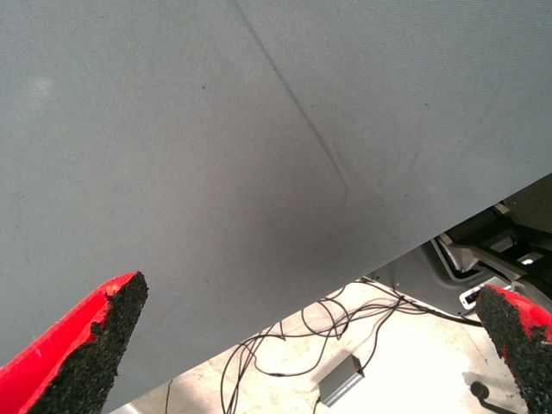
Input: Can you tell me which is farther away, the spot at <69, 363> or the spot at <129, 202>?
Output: spot at <129, 202>
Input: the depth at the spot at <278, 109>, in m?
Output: 0.22
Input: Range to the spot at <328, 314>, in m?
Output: 1.33
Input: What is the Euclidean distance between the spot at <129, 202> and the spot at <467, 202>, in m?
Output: 0.24
